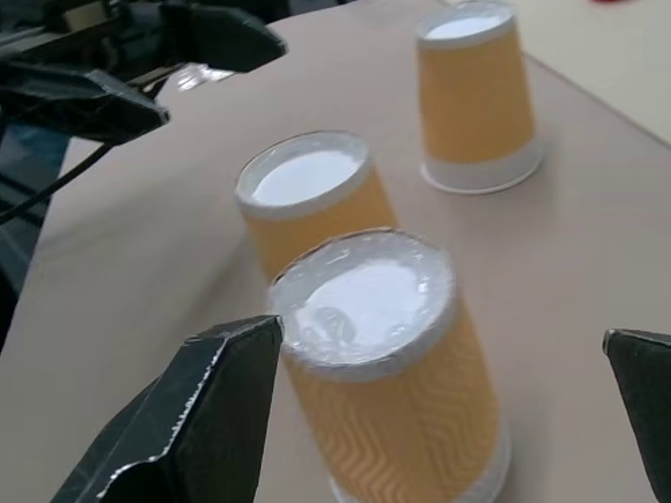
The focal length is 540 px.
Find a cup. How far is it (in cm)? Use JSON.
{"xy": [387, 368], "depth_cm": 13.6}
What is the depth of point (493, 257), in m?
0.278
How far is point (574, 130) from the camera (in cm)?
34.9
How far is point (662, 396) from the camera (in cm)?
8.4
